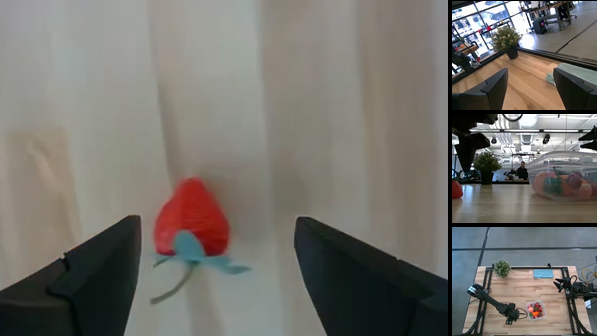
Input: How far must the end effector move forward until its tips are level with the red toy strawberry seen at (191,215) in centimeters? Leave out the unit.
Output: 2.7
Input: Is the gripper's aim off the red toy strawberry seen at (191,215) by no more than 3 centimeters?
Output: Yes.
